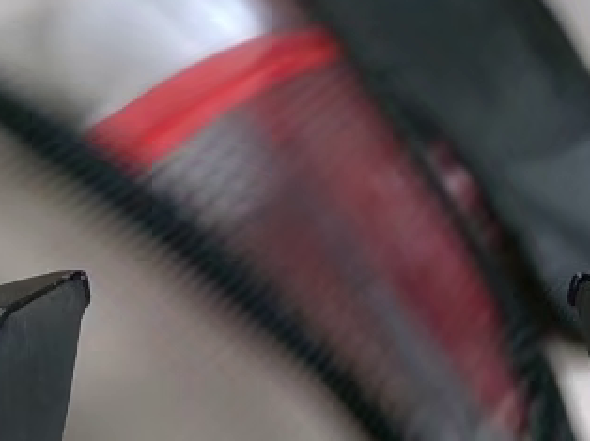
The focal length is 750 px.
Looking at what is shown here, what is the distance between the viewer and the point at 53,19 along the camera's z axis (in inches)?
6.63

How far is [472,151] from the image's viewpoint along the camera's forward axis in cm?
22.7

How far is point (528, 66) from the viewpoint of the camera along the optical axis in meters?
0.276

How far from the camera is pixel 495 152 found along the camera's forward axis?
23.4 centimetres

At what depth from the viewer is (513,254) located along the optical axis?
8.17 inches

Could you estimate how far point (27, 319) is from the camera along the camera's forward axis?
7.9cm

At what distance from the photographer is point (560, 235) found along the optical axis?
229 millimetres

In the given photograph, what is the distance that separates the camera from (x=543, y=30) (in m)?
0.295
